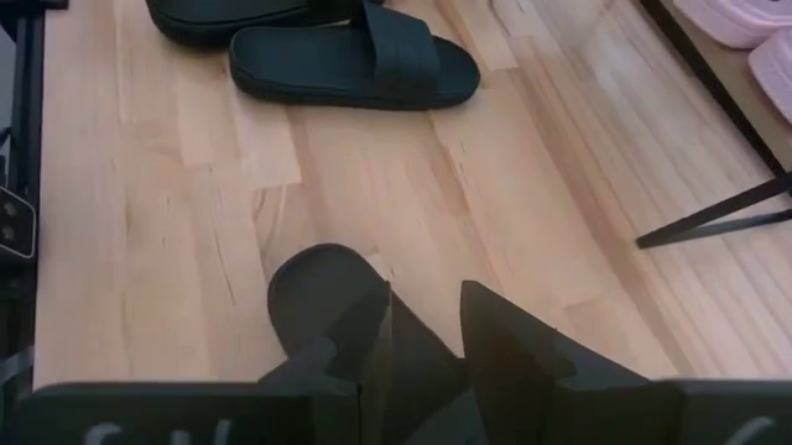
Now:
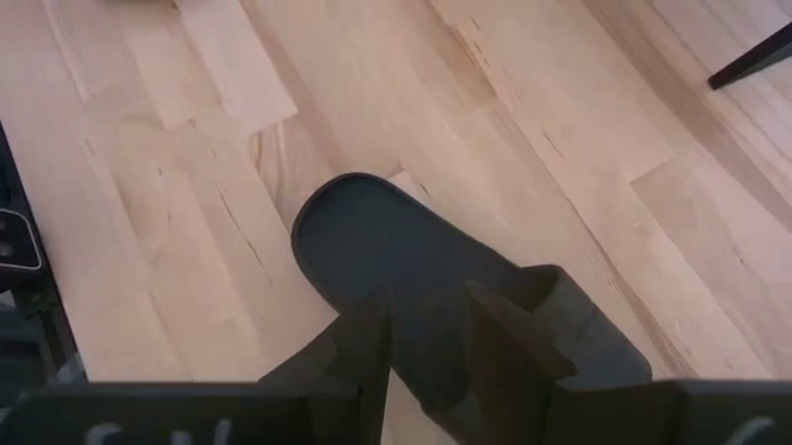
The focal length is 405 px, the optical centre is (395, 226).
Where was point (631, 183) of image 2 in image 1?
[565, 308]
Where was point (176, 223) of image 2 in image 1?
[168, 248]
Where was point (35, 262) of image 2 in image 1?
[28, 251]
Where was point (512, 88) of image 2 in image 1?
[483, 207]
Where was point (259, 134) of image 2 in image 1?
[264, 191]
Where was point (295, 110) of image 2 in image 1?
[299, 180]
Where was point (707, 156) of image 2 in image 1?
[627, 301]
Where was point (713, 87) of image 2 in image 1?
[639, 246]
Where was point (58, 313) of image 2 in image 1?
[28, 303]
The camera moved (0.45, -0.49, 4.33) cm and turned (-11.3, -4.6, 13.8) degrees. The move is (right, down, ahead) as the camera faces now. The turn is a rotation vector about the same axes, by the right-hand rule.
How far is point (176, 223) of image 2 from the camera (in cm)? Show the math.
Same point in image 1: (168, 248)
Lens distortion: small
Corrected for the turn = (168, 248) rotated by (11.3, 4.6, -13.8) degrees = (211, 217)
Shift in x = 211 - 176 = 35 px
Pixels from centre = 211 - 395 = -184 px
Depth = (focal length * move right - pixels from centre * move ahead) / shift = (405 * 0.45 - (-184) * 4.33) / 35 = (182.25 - (-796.72)) / 35 = 978.97 / 35 = 28.0 cm
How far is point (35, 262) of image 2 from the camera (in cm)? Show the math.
Same point in image 1: (28, 251)
Lens distortion: small
Corrected for the turn = (28, 251) rotated by (11.3, 4.6, -13.8) degrees = (93, 249)
Shift in x = 93 - 35 = 58 px
Pixels from centre = 93 - 395 = -302 px
Depth = (focal length * move right - pixels from centre * move ahead) / shift = (405 * 0.45 - (-302) * 4.33) / 58 = (182.25 - (-1307.66)) / 58 = 1489.91 / 58 = 25.7 cm
